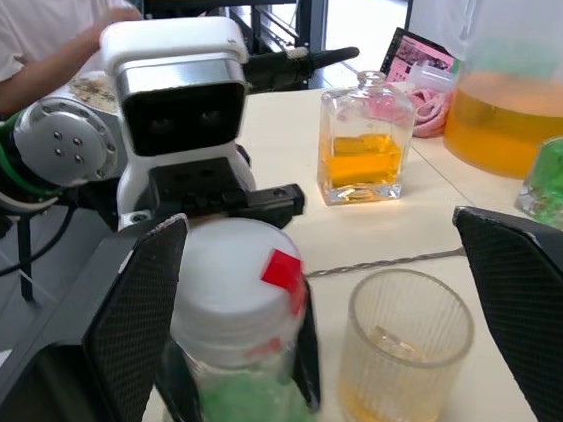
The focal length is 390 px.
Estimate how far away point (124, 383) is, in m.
0.065
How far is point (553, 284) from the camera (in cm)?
6.6
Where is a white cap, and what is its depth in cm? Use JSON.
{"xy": [234, 317], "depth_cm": 10.6}
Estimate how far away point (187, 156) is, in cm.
15.9
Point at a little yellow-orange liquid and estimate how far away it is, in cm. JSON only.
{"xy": [502, 114], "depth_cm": 48.0}
